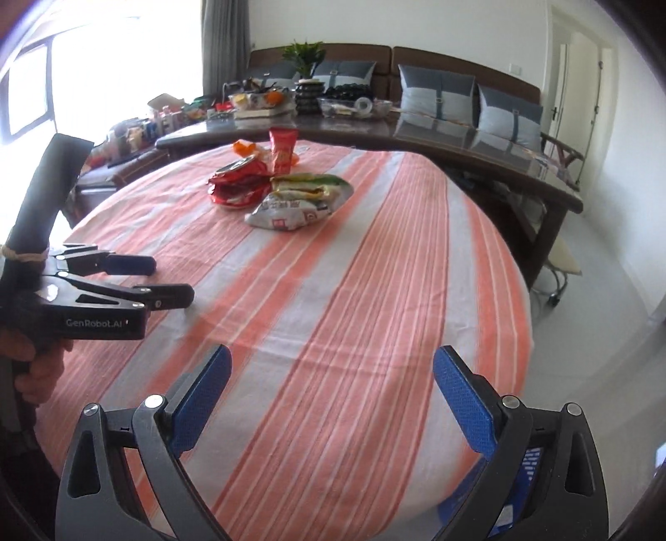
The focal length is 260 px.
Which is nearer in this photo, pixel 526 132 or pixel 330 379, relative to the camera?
pixel 330 379

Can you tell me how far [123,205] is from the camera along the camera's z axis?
318 millimetres

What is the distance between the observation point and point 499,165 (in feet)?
1.46

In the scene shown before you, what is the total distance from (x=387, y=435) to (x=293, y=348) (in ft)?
0.26

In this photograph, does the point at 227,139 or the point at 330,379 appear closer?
the point at 330,379

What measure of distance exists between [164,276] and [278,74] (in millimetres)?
2208

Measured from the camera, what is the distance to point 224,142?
0.59m

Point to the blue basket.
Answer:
(529,470)

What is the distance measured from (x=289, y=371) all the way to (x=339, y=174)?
0.32 meters

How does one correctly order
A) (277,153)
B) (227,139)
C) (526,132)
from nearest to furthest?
(277,153) < (227,139) < (526,132)

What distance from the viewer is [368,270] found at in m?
0.21

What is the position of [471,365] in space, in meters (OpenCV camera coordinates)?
(0.091, 0.058, 0.141)

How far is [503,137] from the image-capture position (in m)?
1.35

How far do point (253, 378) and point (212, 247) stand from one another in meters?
0.15

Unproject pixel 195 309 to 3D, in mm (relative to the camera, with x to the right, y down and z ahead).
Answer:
(-104, 26, 176)

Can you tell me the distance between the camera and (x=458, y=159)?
0.47 metres

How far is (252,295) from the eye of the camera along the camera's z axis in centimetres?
18.9

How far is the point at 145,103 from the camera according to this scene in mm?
1062
